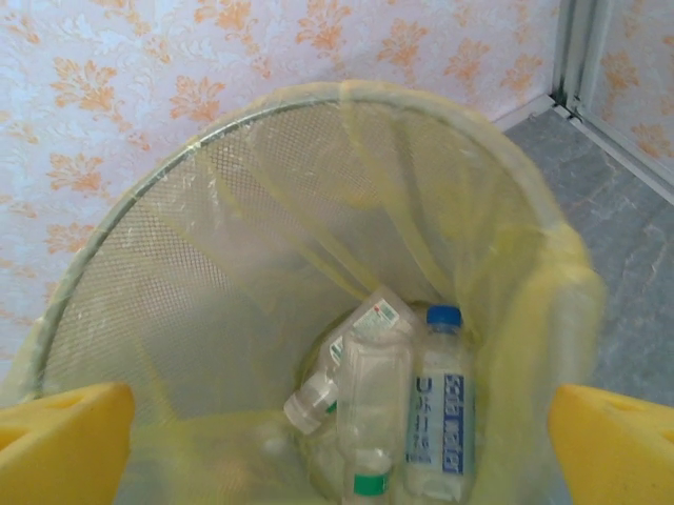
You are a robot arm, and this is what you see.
### Using the bin at <264, 210> as the anchor, which vertical direction in the image is the blue-capped bottle at <442, 404>? Answer up or down.
down

### Which way should someone move the blue-capped bottle at <442, 404> so it appears centred left-to-right in the photo, with the camera unchanged?
left

### When the blue-capped bottle at <442, 404> is moved to the bin at <264, 210>, does it go right or left in the photo?
left

### Would the gripper's fingertips be short of the bin at <264, 210> after a 300 millimetres push forward?
No.

